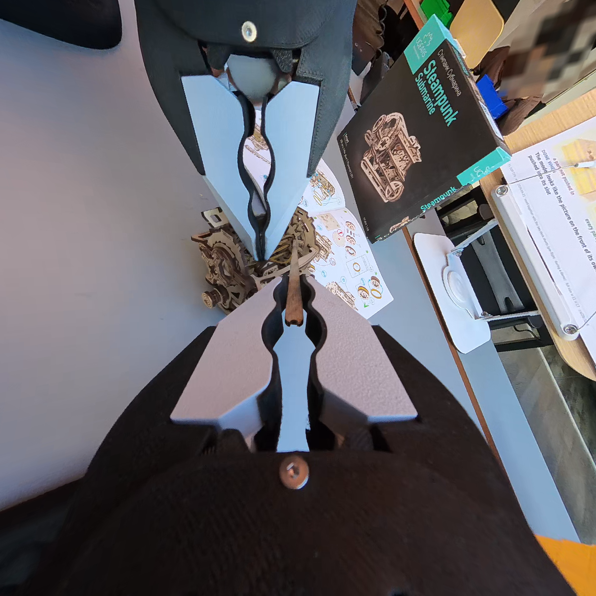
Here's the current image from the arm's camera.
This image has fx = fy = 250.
Estimate how far from the lens pixel (x=110, y=421) is.
[A] 7 cm
[B] 11 cm
[C] 15 cm
-> [C] 15 cm
Estimate how far from the lens pixel (x=48, y=83) is.
[A] 29 cm
[B] 43 cm
[C] 65 cm
[D] 19 cm
-> [D] 19 cm
Estimate how far from the lens pixel (x=30, y=305) is.
[A] 3 cm
[B] 7 cm
[C] 15 cm
-> [C] 15 cm
Estimate how far from the lens pixel (x=321, y=392) is.
[A] 15 cm
[B] 3 cm
[C] 33 cm
[D] 7 cm
-> [D] 7 cm
Estimate how far from the lens pixel (x=11, y=341) is.
[A] 14 cm
[B] 6 cm
-> [A] 14 cm
Estimate how far from the lens pixel (x=372, y=86) is.
[A] 74 cm
[B] 110 cm
[C] 49 cm
-> [C] 49 cm
From this vantage point, how far off is pixel (x=291, y=383)?
[A] 23 cm
[B] 15 cm
-> [A] 23 cm
